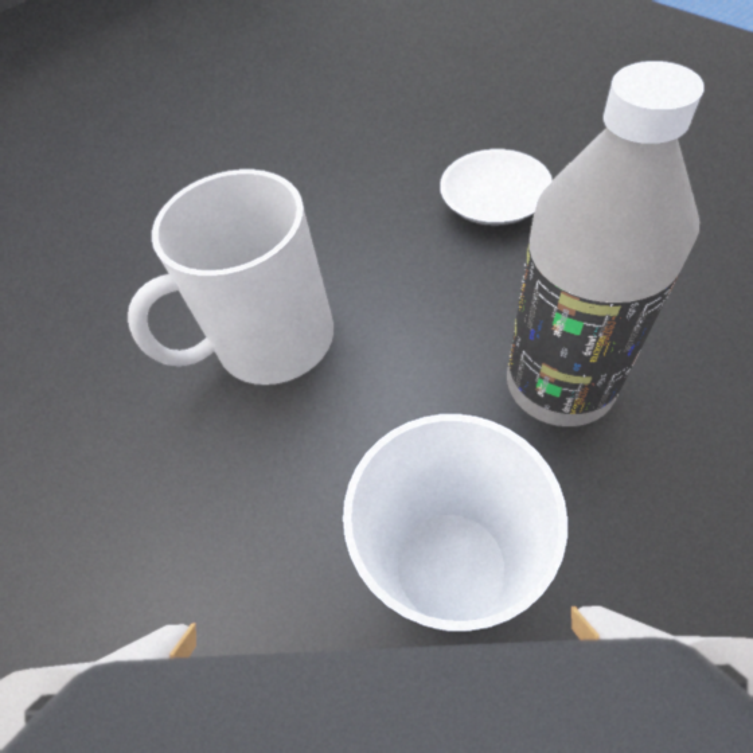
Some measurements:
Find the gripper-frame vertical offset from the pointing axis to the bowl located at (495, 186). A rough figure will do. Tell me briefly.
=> 22 cm up relative to the gripper axis.
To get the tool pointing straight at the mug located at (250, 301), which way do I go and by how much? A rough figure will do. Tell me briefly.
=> Slide 7 cm left and 11 cm up.
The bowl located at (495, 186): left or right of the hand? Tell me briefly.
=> Right!
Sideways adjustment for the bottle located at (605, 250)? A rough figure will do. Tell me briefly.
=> For the bottle located at (605, 250): 9 cm right.
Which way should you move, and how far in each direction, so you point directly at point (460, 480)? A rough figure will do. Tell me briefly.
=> Roughly 4 cm right and 1 cm up.
